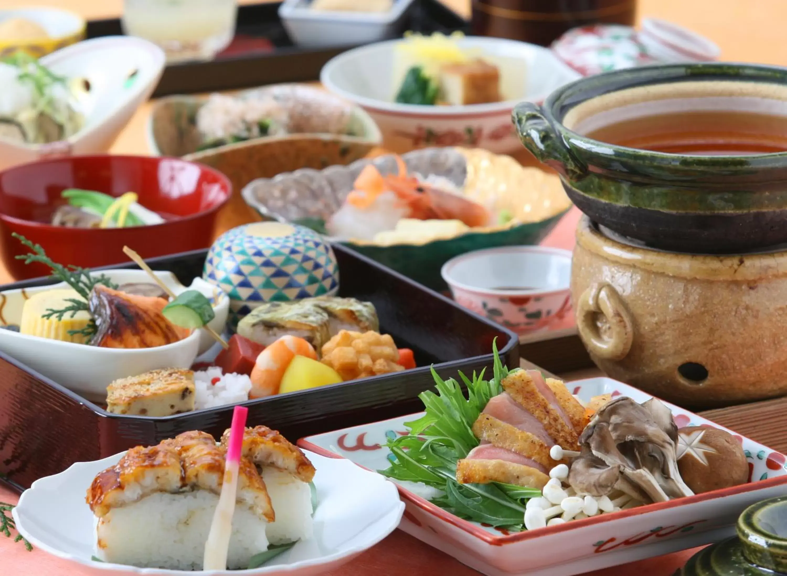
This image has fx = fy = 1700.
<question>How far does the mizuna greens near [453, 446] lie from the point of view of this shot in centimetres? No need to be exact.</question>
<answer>67 cm</answer>
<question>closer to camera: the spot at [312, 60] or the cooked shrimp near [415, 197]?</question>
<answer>the cooked shrimp near [415, 197]</answer>
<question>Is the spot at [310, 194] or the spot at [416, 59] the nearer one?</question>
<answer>the spot at [310, 194]</answer>
